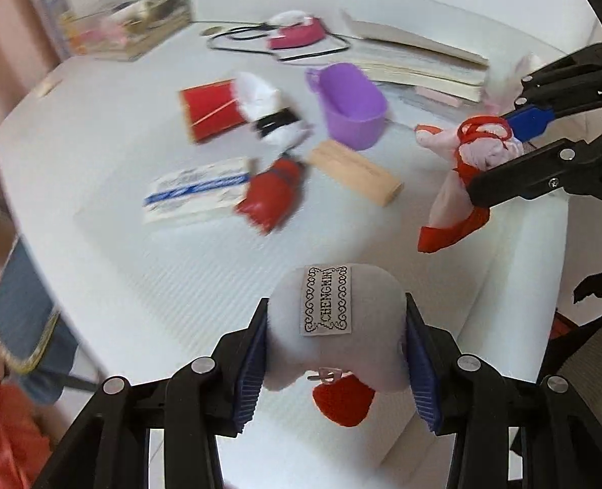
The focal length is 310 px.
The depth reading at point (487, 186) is 0.109 m.
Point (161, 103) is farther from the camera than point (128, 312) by 0.152 m.
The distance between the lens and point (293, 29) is 0.419 m.
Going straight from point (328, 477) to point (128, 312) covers 0.215 m.
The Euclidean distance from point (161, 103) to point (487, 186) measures 0.454 m.
